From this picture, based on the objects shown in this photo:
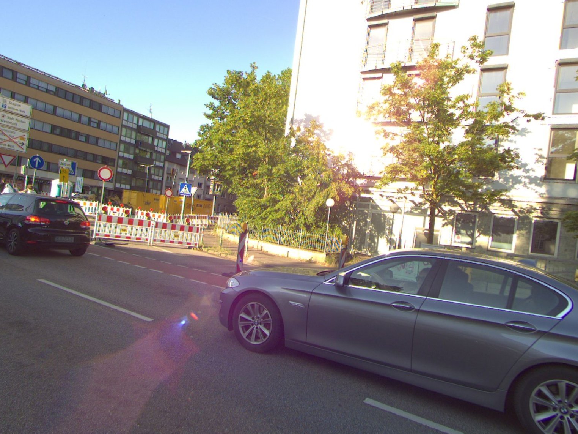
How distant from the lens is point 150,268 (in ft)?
32.2

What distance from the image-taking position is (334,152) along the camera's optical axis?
18522 mm

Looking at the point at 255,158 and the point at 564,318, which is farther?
the point at 255,158

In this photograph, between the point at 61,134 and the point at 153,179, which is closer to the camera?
the point at 61,134

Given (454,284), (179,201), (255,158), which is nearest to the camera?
(454,284)

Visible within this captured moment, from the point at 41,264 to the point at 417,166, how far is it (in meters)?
13.5

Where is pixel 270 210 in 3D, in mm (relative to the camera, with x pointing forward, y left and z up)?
(18029, 887, 281)

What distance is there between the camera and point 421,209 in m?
19.0

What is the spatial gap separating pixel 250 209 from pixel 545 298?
52.8 ft

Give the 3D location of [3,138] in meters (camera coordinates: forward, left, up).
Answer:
(19.81, 15.39, 4.09)

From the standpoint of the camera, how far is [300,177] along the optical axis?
18654 millimetres

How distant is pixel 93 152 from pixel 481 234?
63.4 meters

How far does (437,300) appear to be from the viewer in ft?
11.6

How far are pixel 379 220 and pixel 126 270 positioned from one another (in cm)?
1405

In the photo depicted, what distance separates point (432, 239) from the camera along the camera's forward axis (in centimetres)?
1486

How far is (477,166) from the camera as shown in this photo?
12.4 meters

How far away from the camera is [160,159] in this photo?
77.0 metres

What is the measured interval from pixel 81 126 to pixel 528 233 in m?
64.8

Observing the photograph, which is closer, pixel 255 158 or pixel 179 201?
pixel 255 158

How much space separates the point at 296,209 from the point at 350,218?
4.05 meters

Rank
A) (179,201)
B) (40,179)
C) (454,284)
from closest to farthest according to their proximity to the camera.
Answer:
(454,284), (179,201), (40,179)

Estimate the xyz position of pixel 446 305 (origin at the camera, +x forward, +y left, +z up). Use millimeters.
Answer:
(3517, -1462, -793)

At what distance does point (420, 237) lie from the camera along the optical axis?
16.8 metres
